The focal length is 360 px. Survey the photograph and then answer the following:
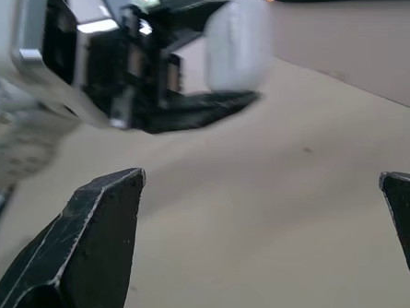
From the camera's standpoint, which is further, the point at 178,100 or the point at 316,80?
the point at 316,80

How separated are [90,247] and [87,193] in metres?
0.013

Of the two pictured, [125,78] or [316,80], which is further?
[316,80]

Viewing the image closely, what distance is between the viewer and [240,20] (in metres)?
0.191

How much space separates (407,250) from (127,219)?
0.231ft

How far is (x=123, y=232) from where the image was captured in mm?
88

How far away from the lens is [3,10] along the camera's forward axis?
0.167 meters

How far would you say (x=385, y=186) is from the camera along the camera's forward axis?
0.098 m

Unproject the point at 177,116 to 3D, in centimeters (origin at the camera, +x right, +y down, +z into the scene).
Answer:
(-1.7, -2.3, 22.8)

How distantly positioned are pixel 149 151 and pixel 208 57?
0.207 m

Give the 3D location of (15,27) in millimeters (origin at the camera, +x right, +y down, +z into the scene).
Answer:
(-85, -57, 169)

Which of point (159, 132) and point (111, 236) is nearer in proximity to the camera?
point (111, 236)

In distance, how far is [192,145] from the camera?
373 millimetres

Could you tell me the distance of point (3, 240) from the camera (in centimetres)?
38.1

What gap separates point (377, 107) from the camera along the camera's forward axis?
0.299 m

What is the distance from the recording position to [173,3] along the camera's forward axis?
227mm

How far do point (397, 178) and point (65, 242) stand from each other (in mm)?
80
